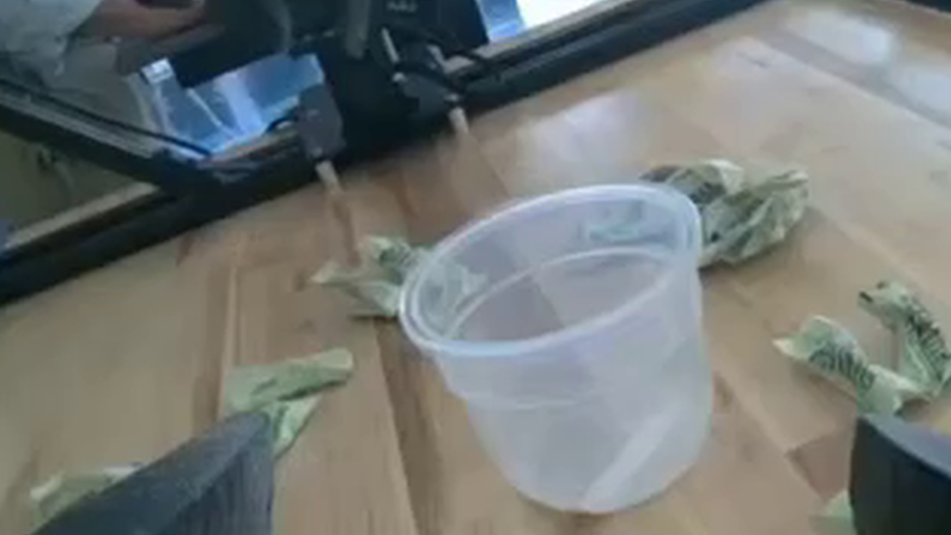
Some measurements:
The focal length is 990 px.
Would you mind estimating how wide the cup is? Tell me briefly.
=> To grasp the cup, the gripper must open about 91 millimetres.
